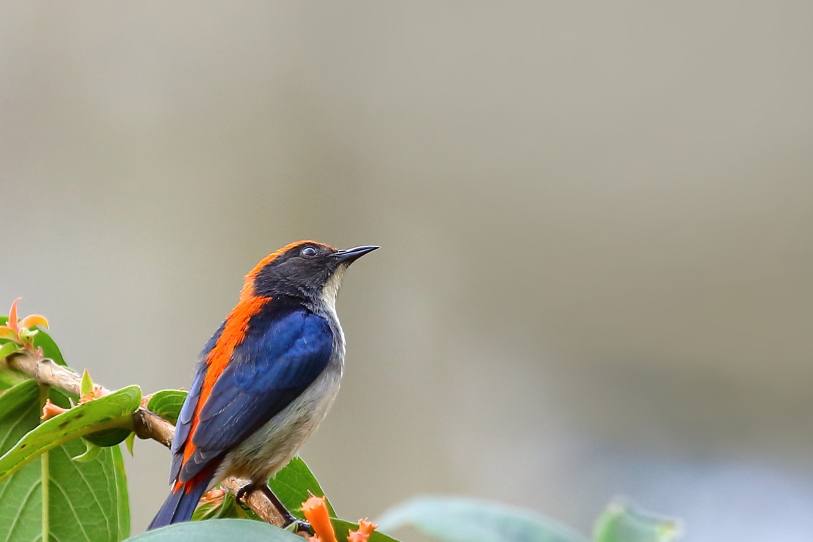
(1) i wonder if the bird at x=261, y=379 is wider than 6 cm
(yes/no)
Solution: no
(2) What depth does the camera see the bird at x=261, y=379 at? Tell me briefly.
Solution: Measured from the camera, the bird at x=261, y=379 is 29.5 cm away.
